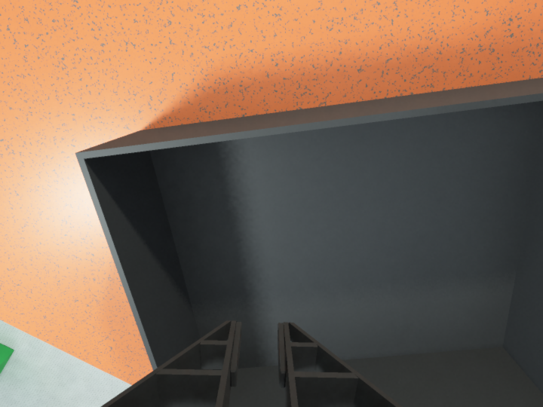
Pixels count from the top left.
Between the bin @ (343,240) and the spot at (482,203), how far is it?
About 115 mm.
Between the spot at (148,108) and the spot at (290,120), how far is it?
About 123 mm.
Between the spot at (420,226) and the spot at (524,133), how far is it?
About 101 mm.
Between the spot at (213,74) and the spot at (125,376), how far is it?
About 322 mm.
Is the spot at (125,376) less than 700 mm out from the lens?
yes
